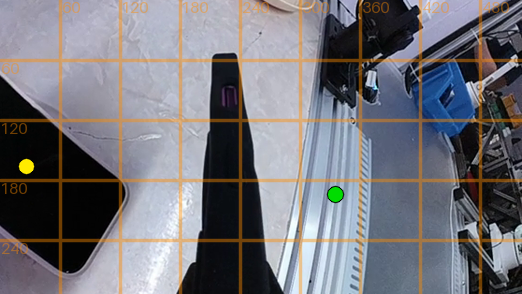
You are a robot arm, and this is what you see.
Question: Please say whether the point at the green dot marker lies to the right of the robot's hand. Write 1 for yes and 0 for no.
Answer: 1

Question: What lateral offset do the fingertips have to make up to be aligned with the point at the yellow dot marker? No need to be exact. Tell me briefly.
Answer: About 12cm left, I think.

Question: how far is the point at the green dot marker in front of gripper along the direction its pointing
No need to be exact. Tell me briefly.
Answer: 21cm or so.

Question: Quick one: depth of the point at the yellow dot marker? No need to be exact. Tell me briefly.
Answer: Roughly 17cm from the viewpoint.

